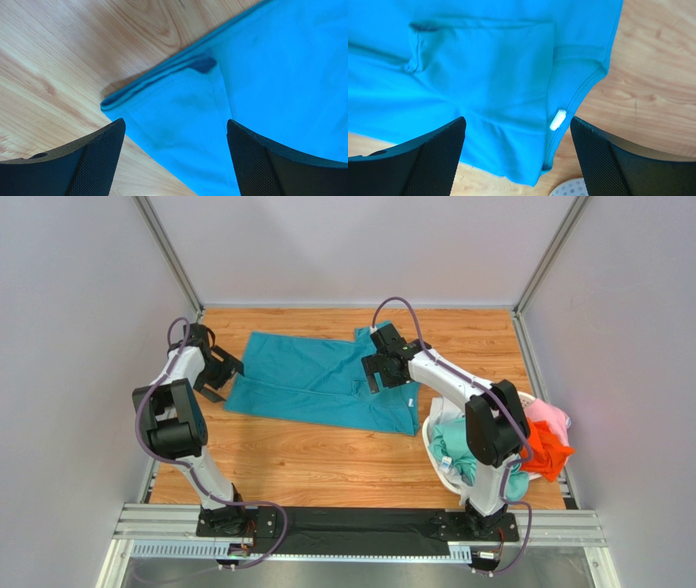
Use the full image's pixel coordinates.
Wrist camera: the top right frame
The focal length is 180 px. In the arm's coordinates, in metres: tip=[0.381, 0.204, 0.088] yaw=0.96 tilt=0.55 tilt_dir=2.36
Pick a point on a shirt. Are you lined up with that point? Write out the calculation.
Shirt: at (483, 73)
Spot straight below the gripper: (514, 92)
Gap right in the picture ≈ -0.036 m
Gap up in the picture ≈ 0.025 m
Picture right, in the arm's axes = (cos(yaw), sin(yaw)) = (cos(0.96), sin(0.96)) = (0.574, 0.819)
Picture up, in the arm's axes = (-sin(yaw), cos(yaw)) = (-0.819, 0.574)
Move = gap right × picture right + gap up × picture up = -0.036 × (0.574, 0.819) + 0.025 × (-0.819, 0.574) = (-0.041, -0.015) m
Goal = tip + move = (0.381, 0.204) + (-0.041, -0.015) = (0.340, 0.189) m
Length of the move = √((-0.041)² + (-0.015)²) = 0.044 m
Lined up (within 0.02 m)? 0.044 ≥ 0.02, so no
